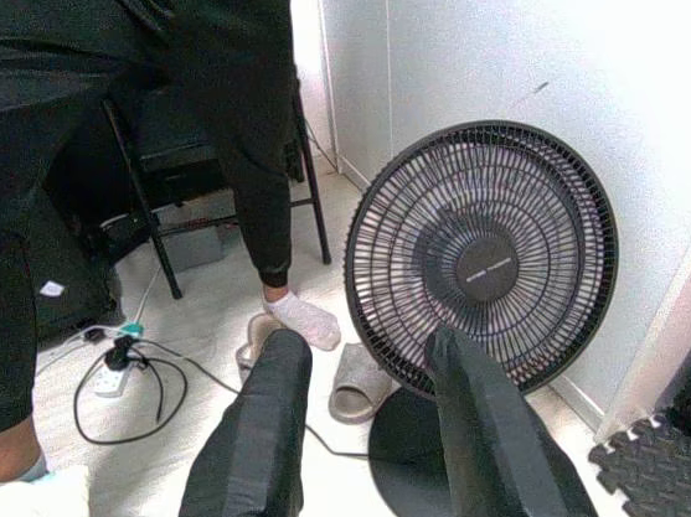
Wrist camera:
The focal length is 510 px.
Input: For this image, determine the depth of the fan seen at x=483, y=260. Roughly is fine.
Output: Roughly 60 centimeters
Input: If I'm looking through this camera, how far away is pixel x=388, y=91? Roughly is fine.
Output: Roughly 114 centimeters
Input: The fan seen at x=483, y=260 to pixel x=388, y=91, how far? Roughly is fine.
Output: Roughly 66 centimeters
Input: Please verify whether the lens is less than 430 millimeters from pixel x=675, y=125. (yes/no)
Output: No
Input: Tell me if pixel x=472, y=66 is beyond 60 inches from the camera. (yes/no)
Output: No
